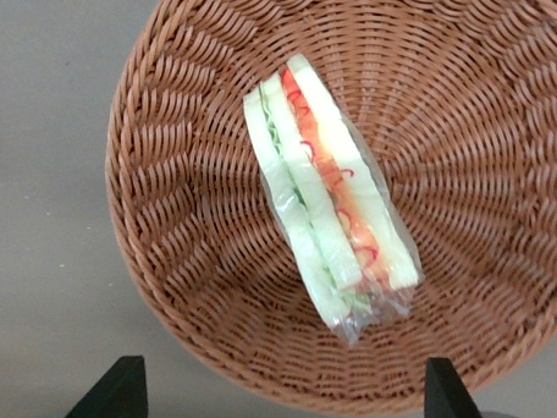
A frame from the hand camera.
* **sensor-to-sandwich seen at [329, 208] distance (centimeters):** 22
* **distance to the point at [1, 70] minus distance to the point at [422, 12] (centimeters):** 5
* **estimated 3D distance, the point at [207, 315] to the sandwich seen at [329, 208] (centimeters):** 13
* **3D dist the point at [324, 204] to the point at [549, 232] (centimeters):** 16
